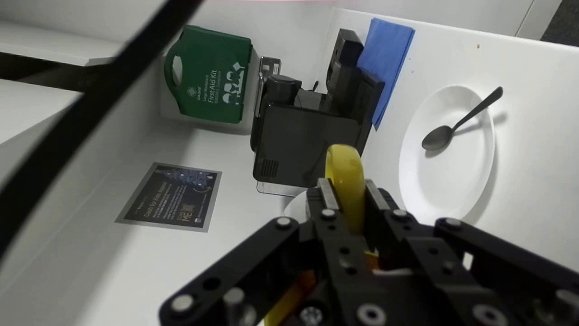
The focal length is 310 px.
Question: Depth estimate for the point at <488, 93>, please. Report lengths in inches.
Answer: about 14.1 in

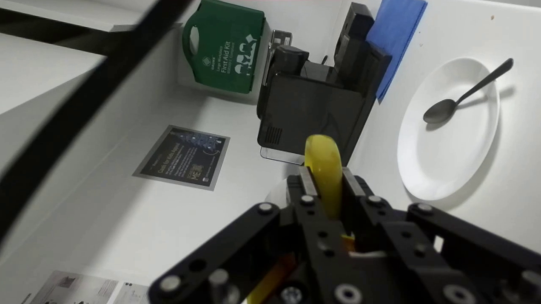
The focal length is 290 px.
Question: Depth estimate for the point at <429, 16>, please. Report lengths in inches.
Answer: about 19.6 in

